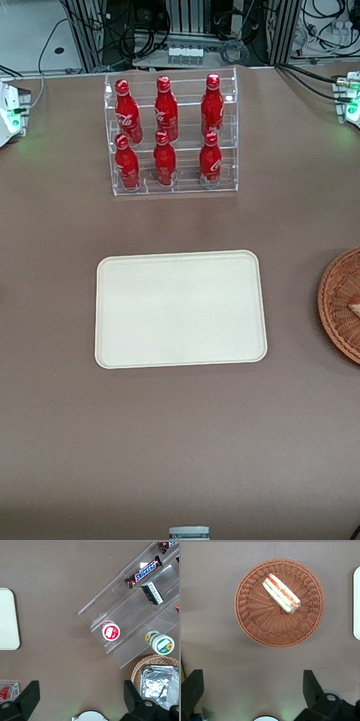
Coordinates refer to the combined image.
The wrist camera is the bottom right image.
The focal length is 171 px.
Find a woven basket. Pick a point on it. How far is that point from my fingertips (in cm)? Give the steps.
Where the fingertips would meet: at (254, 672), depth ≈ 16.3 cm
Woven basket: at (266, 626), depth ≈ 61.5 cm
Forward = object depth - fingertip depth = 61.5 - 16.3 = 45.2 cm
Right of the fingertips ≈ 0.9 cm
Down from the fingertips ≈ -2.0 cm
Distance = sqrt(forward^2 + right^2 + down^2) = sqrt(45.2^2 + 0.9^2 + (-2.0)^2) = 45.3 cm
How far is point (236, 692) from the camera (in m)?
0.69
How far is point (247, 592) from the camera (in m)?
0.58
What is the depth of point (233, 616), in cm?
62.1
